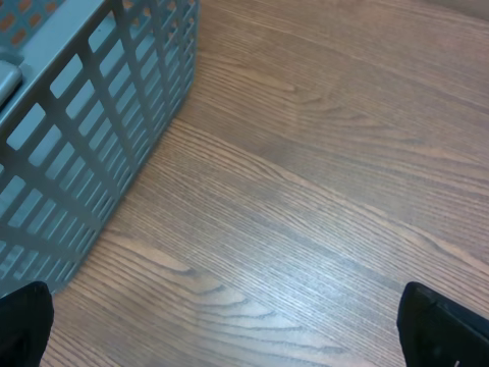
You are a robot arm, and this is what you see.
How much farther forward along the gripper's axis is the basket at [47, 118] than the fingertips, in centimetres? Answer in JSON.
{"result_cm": 10.6}
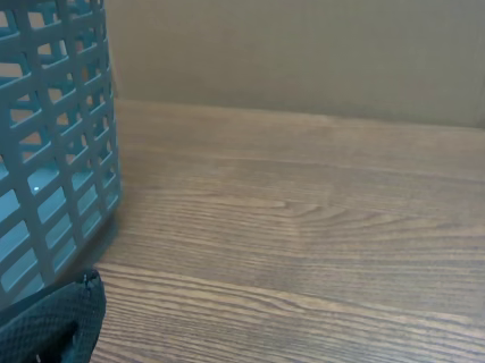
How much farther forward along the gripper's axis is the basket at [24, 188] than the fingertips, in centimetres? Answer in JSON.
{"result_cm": 11.3}
